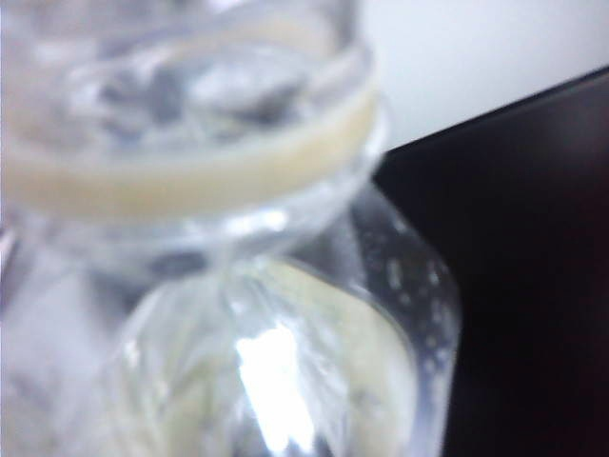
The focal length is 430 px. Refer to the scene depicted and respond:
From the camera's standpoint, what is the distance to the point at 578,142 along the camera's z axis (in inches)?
7.32

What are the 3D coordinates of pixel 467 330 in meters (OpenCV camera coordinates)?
(0.074, 0.049, 0.204)

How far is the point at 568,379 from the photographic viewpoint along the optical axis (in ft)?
0.61

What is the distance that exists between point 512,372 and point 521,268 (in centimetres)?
4.8

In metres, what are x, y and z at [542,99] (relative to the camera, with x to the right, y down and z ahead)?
(0.102, -0.056, 0.191)

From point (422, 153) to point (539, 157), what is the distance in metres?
0.05

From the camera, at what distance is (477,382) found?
0.20m

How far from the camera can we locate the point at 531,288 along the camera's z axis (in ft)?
0.64

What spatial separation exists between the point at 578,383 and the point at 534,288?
43 mm

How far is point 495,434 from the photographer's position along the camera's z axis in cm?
19.9

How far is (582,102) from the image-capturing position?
7.28 inches

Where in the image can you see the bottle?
(248,286)

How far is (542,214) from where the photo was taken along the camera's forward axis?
0.19m

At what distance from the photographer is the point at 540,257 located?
19.2cm
